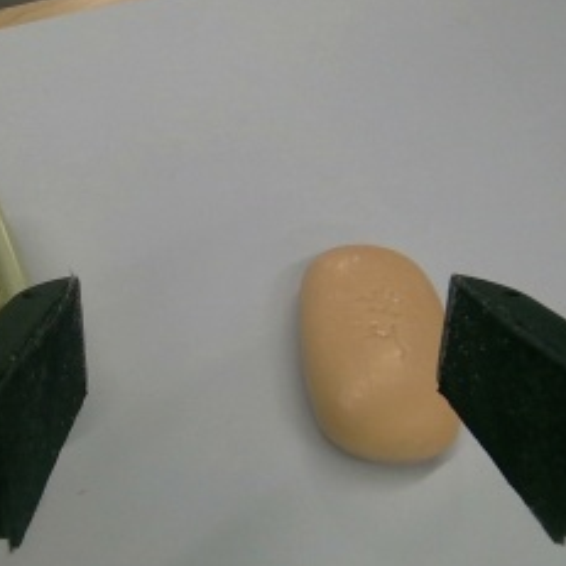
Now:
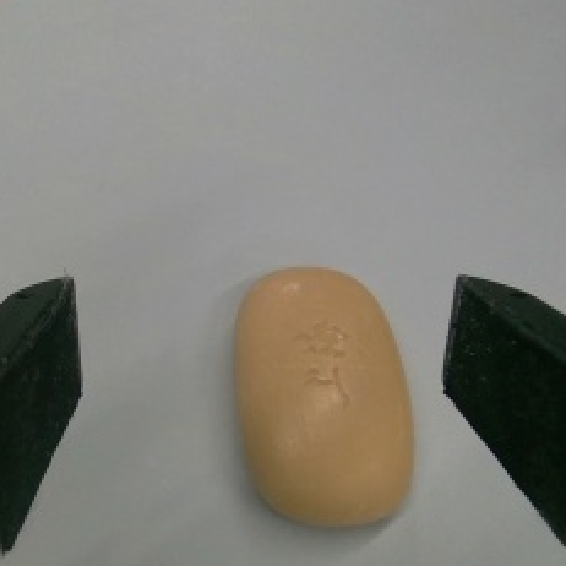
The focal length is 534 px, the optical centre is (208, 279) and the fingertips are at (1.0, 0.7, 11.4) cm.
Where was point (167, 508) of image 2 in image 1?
[240, 444]
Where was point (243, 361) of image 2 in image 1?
[310, 319]
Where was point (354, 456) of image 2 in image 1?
[411, 398]
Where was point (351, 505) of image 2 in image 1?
[408, 440]
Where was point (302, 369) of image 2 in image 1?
[364, 325]
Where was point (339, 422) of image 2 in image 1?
[398, 370]
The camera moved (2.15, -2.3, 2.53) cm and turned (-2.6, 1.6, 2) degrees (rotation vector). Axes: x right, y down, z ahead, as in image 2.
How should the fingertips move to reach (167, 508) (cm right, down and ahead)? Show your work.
Same point in image 1: (240, 444)
Lens distortion: small
Corrected for the turn = (240, 444) rotated by (2.6, -1.6, -2) degrees = (230, 417)
Disparity in y = 417 - 508 = -91 px
Pixels from centre = 417 - 279 = 138 px
Depth = (focal length * move down - pixels from centre * move ahead) / disparity = (534 * (-2.3) - 138 * 2.53) / (-91) = (-1228.2 - 349.14) / (-91) = -1577.34 / (-91) = 17.3 cm
Right of the camera = (x - centre x) * depth / focal length = (167 - 208) * 17.3 / 534 = -1.3 cm
Down from the camera = (y - centre y) * depth / focal length = (508 - 279) * 17.3 / 534 = 7.4 cm
Offset = (right, down, depth) - fingertips = (-1.3, 7.4, 17.3) - (1.0, 0.7, 11.4) = (-2.3, 6.7, 5.9) cm
Would the fingertips close on that exact spot? no
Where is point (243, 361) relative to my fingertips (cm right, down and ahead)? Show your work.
Same point in image 1: (310, 319)
Lens distortion: small
Corrected for the turn = (310, 319) rotated by (2.6, -1.6, -2) degrees = (295, 291)
Disparity in y = 291 - 361 = -70 px
Pixels from centre = 291 - 279 = 12 px
Depth = (focal length * move down - pixels from centre * move ahead) / disparity = (534 * (-2.3) - 12 * 2.53) / (-70) = (-1228.2 - 30.36) / (-70) = -1258.56 / (-70) = 18.0 cm
Right of the camera = (x - centre x) * depth / focal length = (243 - 208) * 18.0 / 534 = 1.2 cm
Down from the camera = (y - centre y) * depth / focal length = (361 - 279) * 18.0 / 534 = 2.8 cm
Offset = (right, down, depth) - fingertips = (1.2, 2.8, 18.0) - (1.0, 0.7, 11.4) = (0.2, 2.1, 6.6) cm
Would the fingertips close on that exact spot? no
